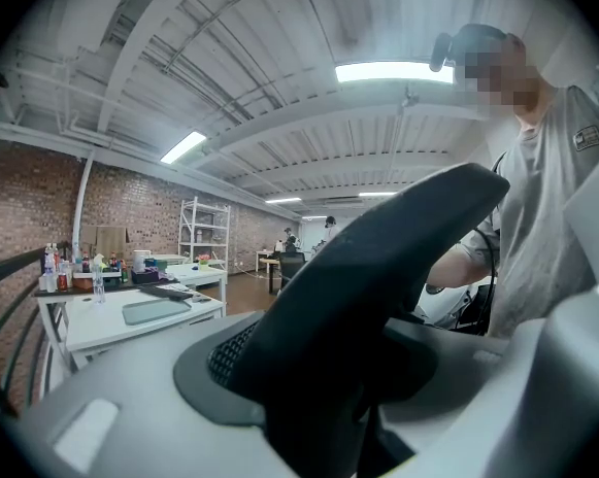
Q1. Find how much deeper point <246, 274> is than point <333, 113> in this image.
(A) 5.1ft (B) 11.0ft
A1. B

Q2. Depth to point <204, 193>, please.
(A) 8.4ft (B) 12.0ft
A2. B

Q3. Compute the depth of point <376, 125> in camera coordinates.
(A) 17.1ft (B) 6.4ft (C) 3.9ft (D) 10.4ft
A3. B

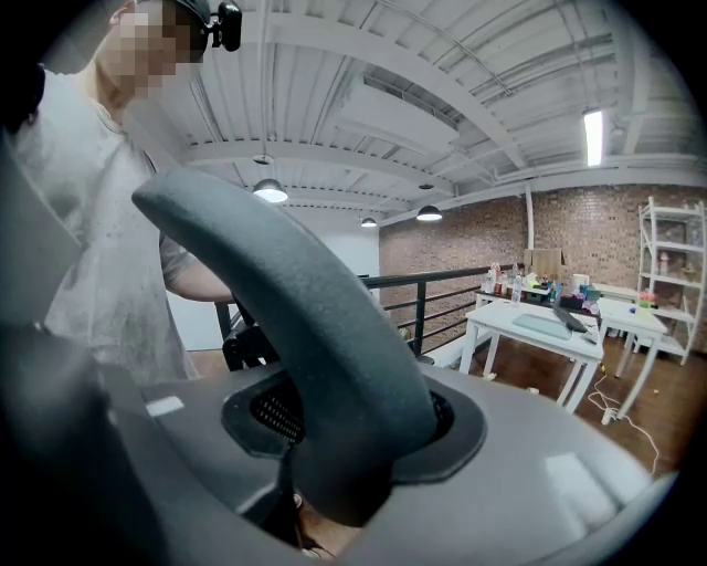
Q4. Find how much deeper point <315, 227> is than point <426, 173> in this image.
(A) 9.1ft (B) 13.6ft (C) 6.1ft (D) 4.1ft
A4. A

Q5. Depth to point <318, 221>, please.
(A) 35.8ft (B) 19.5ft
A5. B

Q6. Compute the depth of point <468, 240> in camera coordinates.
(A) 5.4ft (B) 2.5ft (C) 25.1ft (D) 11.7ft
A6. D

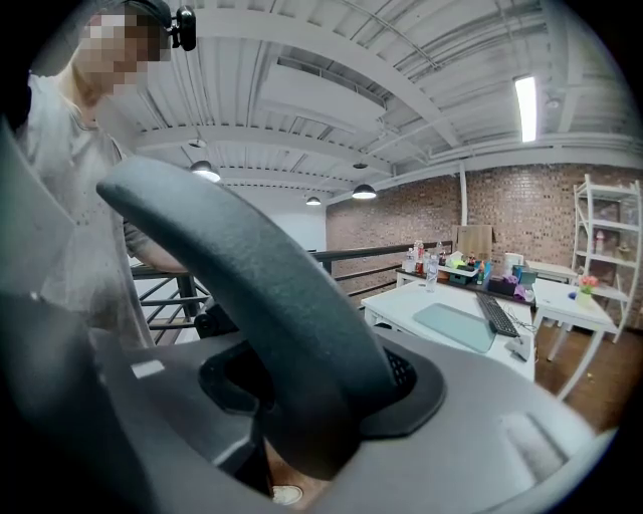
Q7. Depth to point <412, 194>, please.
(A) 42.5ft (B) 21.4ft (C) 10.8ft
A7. C

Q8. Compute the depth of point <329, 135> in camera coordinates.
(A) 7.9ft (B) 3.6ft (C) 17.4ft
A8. A

